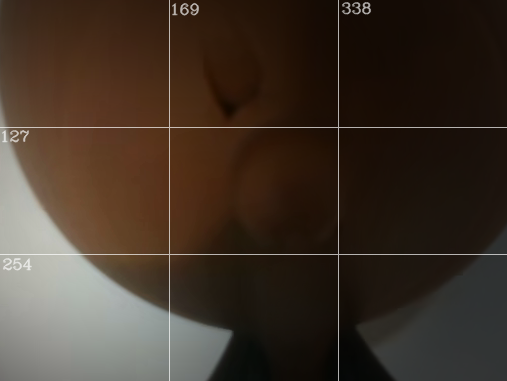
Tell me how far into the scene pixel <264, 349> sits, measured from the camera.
~4.1 inches
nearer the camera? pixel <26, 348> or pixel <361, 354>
Pixel <361, 354>
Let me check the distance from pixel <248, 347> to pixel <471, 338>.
~9.2 inches
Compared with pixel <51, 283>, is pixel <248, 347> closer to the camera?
Yep
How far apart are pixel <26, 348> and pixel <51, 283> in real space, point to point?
~1.3 inches
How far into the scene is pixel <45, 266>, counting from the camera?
~9.9 inches
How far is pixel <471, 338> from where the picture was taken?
~12.0 inches
